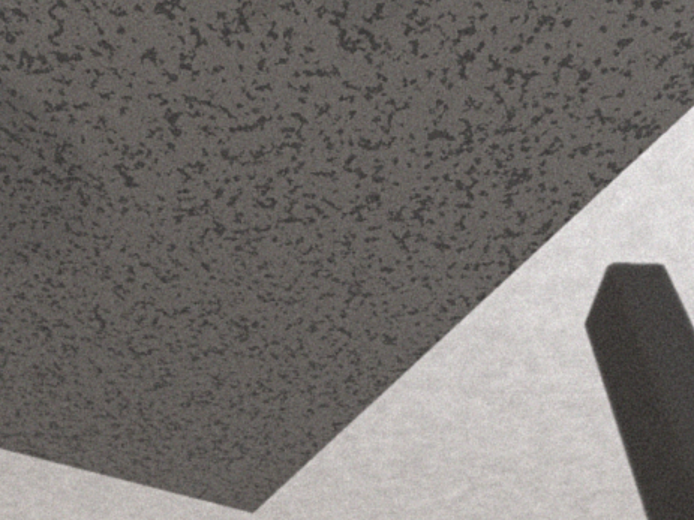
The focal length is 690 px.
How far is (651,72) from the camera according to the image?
39.0 centimetres

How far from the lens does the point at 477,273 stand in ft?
1.691

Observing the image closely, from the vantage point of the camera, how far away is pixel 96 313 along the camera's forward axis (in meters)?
0.558

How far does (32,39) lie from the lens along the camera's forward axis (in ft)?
1.245

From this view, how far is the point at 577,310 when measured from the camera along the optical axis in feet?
6.142

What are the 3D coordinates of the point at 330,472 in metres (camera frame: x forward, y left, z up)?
(2.566, 0.063, -0.778)

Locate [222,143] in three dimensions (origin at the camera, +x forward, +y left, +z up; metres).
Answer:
(0.431, 0.079, 0.074)

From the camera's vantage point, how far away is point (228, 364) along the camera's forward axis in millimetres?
607

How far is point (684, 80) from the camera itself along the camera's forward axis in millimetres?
394

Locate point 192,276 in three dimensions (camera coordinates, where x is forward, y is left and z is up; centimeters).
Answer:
(52.3, 11.8, -1.2)

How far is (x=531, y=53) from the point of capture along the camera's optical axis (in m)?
0.382

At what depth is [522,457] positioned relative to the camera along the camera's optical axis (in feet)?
8.053
